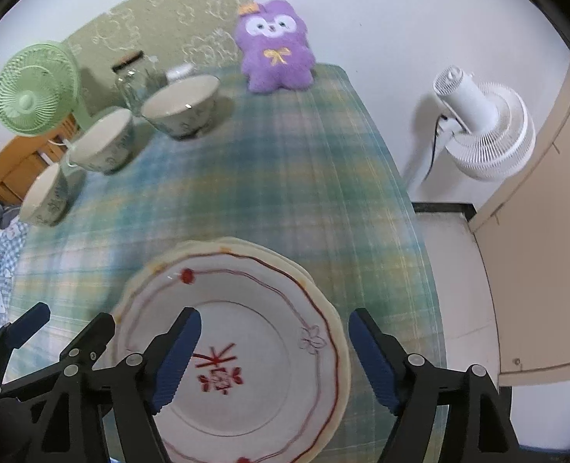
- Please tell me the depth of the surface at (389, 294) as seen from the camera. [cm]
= 20.8
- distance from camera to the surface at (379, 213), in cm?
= 25.3
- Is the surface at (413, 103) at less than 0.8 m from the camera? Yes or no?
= yes
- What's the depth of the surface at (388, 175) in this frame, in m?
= 0.280
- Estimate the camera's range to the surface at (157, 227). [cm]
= 26.0
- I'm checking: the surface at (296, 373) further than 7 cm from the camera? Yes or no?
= yes
